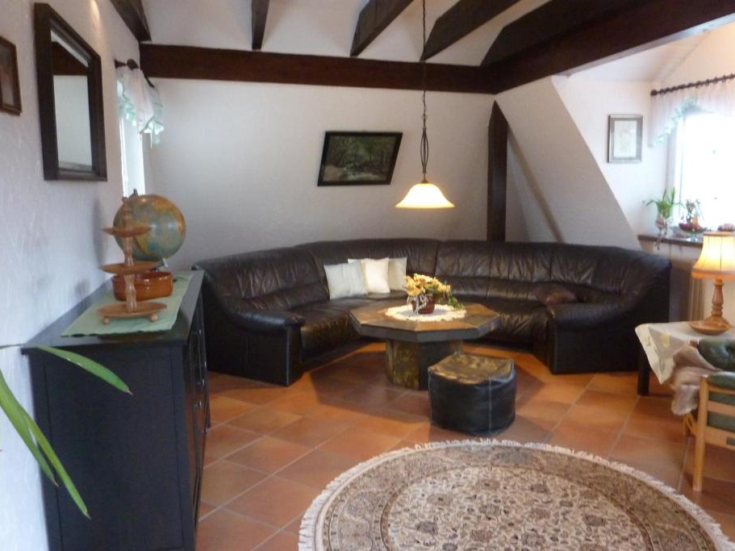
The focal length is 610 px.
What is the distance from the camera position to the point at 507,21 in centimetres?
534

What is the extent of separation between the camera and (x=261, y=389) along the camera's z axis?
15.2ft

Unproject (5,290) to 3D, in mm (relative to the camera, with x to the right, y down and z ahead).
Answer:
(-1143, 46, 1955)

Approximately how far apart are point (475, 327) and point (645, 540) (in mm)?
1903

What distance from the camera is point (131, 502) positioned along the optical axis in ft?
7.57

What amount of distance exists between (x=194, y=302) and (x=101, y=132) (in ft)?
3.39

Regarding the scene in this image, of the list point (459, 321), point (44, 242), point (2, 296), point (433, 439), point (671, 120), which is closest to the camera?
point (2, 296)

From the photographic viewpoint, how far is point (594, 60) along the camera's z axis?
176 inches

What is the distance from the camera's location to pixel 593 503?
2.87 meters

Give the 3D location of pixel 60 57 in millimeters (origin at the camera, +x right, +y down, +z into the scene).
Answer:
(-1295, -921, 2611)

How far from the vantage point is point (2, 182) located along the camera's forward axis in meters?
1.98

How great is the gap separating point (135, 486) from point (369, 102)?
14.0 feet

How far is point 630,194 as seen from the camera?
18.0ft

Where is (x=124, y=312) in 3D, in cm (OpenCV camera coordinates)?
(-96, 15, 243)

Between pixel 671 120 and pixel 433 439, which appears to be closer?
pixel 433 439

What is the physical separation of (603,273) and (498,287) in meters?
1.02

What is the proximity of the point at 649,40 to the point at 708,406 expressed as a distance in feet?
7.74

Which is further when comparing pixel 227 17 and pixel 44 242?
pixel 227 17

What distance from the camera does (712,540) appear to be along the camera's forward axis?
2.57m

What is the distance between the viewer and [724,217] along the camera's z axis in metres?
4.88

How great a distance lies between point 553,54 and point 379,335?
2.74 m

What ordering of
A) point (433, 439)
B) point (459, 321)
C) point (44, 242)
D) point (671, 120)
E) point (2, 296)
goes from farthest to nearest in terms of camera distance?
point (671, 120) → point (459, 321) → point (433, 439) → point (44, 242) → point (2, 296)

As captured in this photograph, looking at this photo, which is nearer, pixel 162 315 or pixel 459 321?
pixel 162 315
